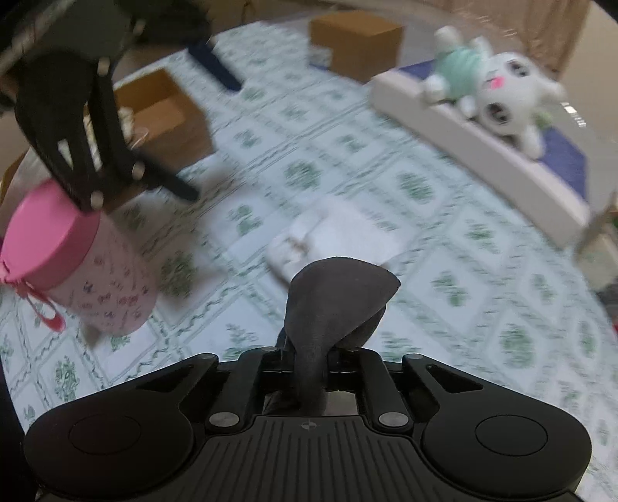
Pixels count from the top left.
- Which is the more faraway one, the spot at pixel x=408, y=56 or the spot at pixel x=413, y=208?
- The more distant is the spot at pixel x=408, y=56.
- Tell me the distance between the spot at pixel x=552, y=275 and the spot at pixel x=94, y=99.
- That's roughly 0.445 m.
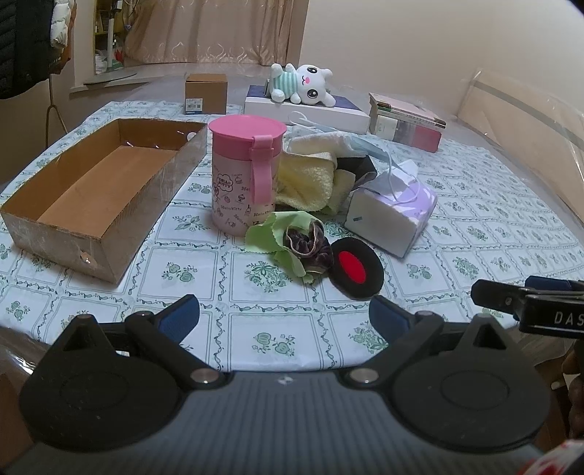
- Which is the more faraway one, the spot at pixel x=79, y=123 or the spot at pixel x=191, y=207?
- The more distant is the spot at pixel x=79, y=123.
- Tell me the distance between the spot at pixel x=193, y=205 and the spot at pixel x=393, y=90.
- That's roughly 1.636 m.
